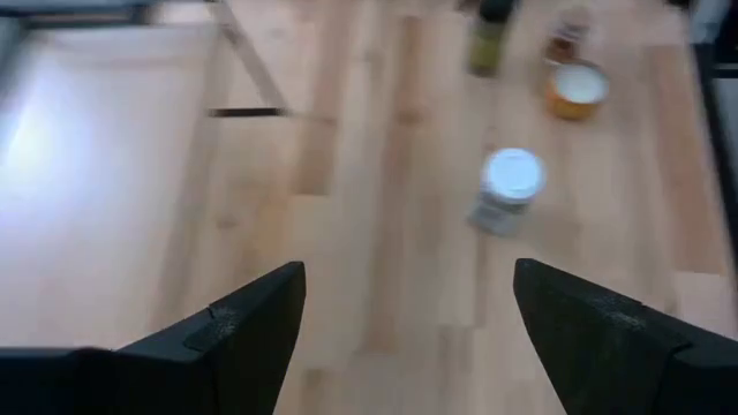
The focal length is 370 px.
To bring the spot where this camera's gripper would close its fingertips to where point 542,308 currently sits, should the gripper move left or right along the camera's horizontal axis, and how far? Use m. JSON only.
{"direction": "right", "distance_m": 0.031}

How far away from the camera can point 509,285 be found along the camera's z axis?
379 mm

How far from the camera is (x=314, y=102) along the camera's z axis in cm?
47.6

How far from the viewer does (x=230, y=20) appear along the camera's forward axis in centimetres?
53.4

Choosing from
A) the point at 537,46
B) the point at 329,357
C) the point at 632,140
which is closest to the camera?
the point at 329,357

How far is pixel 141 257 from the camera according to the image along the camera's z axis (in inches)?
17.01

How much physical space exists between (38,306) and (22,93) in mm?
320

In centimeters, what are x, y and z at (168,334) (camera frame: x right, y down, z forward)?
(-3.5, 2.1, 6.4)

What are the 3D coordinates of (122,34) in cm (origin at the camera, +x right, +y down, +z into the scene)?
(-37.1, -26.4, 54.9)

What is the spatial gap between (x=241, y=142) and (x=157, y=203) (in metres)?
0.126

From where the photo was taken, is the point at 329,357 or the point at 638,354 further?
the point at 329,357

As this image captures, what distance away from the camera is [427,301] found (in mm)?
383

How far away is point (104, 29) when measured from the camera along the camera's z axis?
55.7cm

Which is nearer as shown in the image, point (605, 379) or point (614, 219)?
point (605, 379)

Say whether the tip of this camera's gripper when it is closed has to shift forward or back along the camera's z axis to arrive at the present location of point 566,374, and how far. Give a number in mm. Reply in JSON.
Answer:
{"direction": "back", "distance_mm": 28}

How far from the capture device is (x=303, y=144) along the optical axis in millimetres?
457

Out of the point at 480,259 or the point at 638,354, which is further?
the point at 480,259

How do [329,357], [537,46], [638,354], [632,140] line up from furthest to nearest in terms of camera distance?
[537,46], [632,140], [329,357], [638,354]

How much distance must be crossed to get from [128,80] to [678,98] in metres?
0.703

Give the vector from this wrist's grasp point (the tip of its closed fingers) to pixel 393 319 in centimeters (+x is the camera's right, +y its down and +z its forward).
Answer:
(1.2, 9.2, 27.2)

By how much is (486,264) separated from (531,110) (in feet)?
0.639

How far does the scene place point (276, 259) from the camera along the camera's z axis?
1.360 feet

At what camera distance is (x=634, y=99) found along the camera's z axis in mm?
428

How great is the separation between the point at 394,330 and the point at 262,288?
315 millimetres

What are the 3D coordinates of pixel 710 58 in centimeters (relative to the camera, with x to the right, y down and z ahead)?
(39.9, -18.0, 43.5)

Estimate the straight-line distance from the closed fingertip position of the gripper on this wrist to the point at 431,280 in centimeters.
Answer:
29.0

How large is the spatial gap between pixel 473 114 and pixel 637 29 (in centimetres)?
23.6
